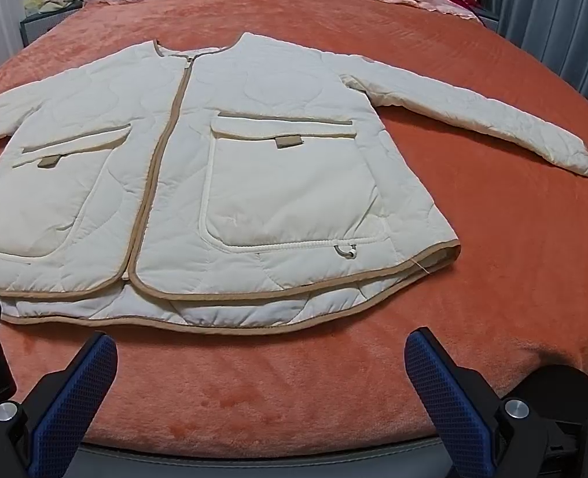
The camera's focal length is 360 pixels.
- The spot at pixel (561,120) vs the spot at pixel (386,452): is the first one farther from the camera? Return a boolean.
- True
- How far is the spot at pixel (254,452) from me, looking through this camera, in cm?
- About 22.2 centimetres
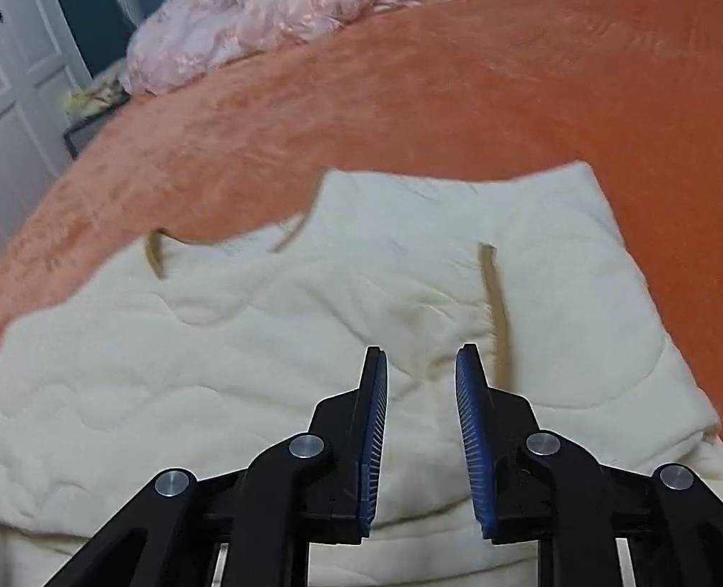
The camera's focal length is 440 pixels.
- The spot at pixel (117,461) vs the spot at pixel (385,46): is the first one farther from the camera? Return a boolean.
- False
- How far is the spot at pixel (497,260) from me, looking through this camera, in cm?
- About 21.5 centimetres
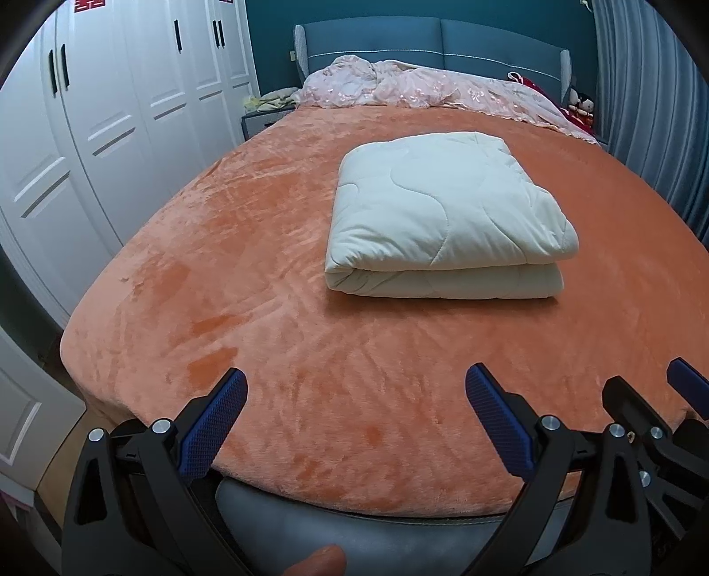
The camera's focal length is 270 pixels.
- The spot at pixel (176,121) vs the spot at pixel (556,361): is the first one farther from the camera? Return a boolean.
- True
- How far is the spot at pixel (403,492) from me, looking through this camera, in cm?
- About 15.6 centimetres
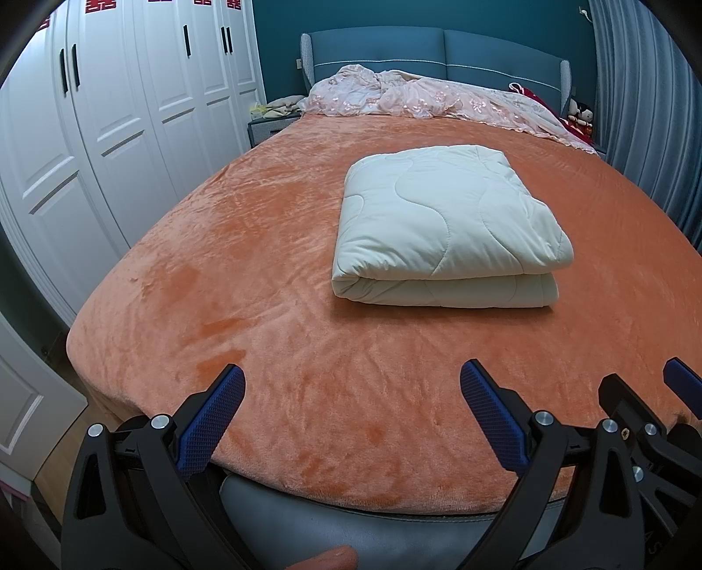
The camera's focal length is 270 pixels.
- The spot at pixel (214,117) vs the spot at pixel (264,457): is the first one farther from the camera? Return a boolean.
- True
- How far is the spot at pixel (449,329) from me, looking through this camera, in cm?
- About 25.6 centimetres
